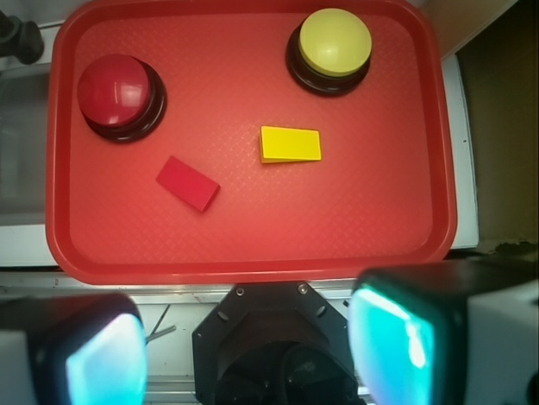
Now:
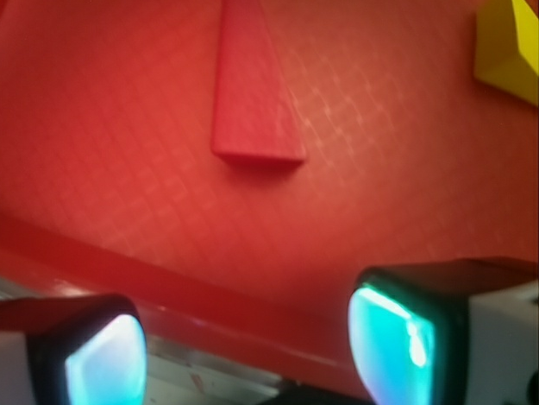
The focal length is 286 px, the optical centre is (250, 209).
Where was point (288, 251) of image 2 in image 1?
[217, 241]
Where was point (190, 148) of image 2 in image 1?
[170, 215]
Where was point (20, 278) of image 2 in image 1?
[122, 280]
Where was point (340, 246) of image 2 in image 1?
[234, 233]
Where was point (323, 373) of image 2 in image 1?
[236, 275]
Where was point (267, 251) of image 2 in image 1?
[209, 244]
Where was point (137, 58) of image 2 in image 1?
[140, 188]
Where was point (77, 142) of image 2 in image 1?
[125, 226]
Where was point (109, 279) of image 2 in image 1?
[155, 269]
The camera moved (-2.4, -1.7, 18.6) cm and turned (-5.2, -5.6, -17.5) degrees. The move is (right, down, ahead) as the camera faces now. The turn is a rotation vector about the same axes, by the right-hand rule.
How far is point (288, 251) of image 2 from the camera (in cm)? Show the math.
Match in image 1: (217, 241)
Lens distortion: small
Corrected for the turn = (217, 241) rotated by (5.2, 5.6, 17.5) degrees = (241, 208)
Parallax in x = 241 - 288 = -47 px
Pixels from centre = 241 - 250 = -9 px
Depth = (focal length * move right - pixels from centre * move ahead) / parallax = (286 * (-2.4) - (-9) * 18.6) / (-47) = (-686.4 - (-167.4)) / (-47) = -519 / (-47) = 11.0 cm
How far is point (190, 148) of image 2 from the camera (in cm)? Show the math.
Match in image 1: (170, 215)
Lens distortion: small
Corrected for the turn = (170, 215) rotated by (5.2, 5.6, 17.5) degrees = (204, 170)
Parallax in y = 170 - 148 = 22 px
Pixels from centre = 170 - 209 = -39 px
Depth = (focal length * move down - pixels from centre * move ahead) / parallax = (286 * (-1.7) - (-39) * 18.6) / 22 = (-486.2 - (-725.4)) / 22 = 239.2 / 22 = 10.9 cm
